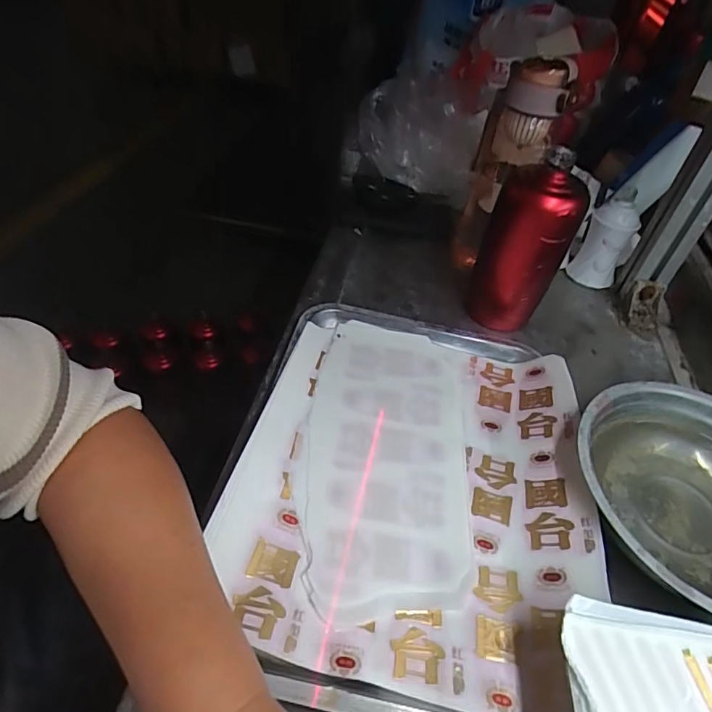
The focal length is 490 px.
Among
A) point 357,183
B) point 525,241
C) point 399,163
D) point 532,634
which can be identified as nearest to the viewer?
point 532,634

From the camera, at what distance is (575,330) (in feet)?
1.91

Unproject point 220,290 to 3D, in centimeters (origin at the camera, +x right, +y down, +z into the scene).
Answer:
(-34.5, -16.7, 124.8)

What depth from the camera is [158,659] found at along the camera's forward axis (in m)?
0.19

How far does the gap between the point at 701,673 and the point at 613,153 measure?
773 millimetres

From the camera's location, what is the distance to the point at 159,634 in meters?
0.20

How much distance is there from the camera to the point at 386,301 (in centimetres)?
57.9

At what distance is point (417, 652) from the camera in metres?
0.31

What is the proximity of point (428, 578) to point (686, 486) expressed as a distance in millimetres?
247

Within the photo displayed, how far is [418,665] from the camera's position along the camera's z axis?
11.94 inches

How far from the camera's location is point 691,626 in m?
0.28

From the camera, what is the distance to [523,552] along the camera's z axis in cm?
35.9

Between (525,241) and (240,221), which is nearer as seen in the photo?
(525,241)

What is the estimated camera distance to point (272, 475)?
0.37 meters

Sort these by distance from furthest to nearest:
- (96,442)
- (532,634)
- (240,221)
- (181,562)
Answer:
(240,221) > (532,634) > (96,442) > (181,562)

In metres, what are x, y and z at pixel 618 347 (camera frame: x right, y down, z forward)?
(0.303, -0.010, 0.564)

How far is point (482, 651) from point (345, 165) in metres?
0.76

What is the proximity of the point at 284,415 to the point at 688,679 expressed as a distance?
309 mm

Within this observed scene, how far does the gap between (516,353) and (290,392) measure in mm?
235

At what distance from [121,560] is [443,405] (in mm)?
303

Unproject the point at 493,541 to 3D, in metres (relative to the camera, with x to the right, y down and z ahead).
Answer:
(0.103, 0.139, 0.365)

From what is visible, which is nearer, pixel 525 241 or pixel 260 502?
pixel 260 502

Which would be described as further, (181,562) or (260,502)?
(260,502)
